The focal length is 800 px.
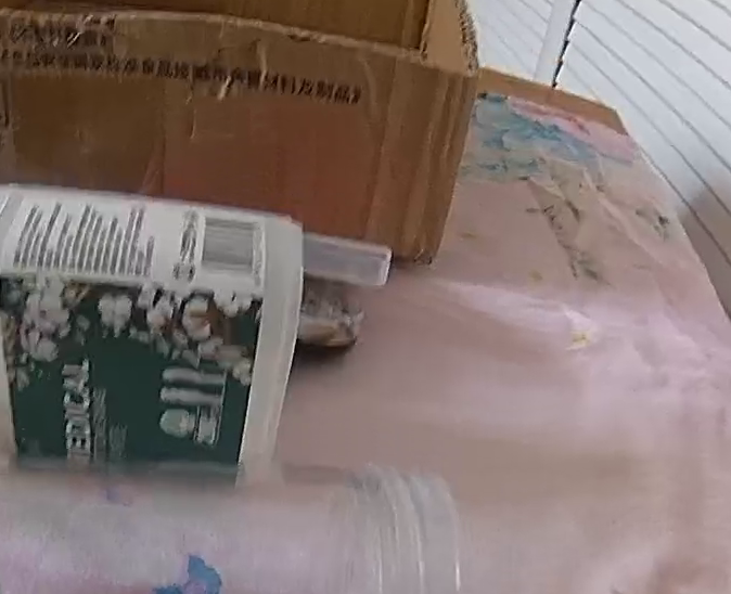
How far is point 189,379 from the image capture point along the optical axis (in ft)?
0.560

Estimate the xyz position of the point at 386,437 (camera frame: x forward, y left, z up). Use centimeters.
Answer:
(22.1, -0.6, -3.8)

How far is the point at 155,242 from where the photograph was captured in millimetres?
167

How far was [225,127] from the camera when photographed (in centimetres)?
26.3

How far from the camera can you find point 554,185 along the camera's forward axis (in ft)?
1.254

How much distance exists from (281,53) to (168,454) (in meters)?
0.133

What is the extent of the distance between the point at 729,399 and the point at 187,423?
194 millimetres

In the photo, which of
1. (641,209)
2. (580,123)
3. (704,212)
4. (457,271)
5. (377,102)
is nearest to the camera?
(377,102)

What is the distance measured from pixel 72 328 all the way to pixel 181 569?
61 millimetres

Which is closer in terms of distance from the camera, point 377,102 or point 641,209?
point 377,102

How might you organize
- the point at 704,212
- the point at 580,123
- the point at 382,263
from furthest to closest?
the point at 704,212
the point at 580,123
the point at 382,263

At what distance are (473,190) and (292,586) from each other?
22.8cm

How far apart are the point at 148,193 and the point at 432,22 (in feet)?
0.759

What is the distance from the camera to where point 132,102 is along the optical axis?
258mm

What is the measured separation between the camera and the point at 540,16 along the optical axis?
3.162 feet

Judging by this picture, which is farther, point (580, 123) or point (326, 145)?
point (580, 123)

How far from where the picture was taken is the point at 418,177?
0.883 ft

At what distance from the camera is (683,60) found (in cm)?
60.1

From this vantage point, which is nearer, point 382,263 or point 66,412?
point 66,412

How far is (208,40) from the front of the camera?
24.6 cm

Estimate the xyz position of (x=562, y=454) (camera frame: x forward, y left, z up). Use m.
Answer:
(0.229, -0.058, -0.043)

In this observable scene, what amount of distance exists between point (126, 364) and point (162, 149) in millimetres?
121

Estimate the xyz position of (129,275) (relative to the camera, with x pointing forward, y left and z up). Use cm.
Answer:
(16.0, 4.7, 0.5)
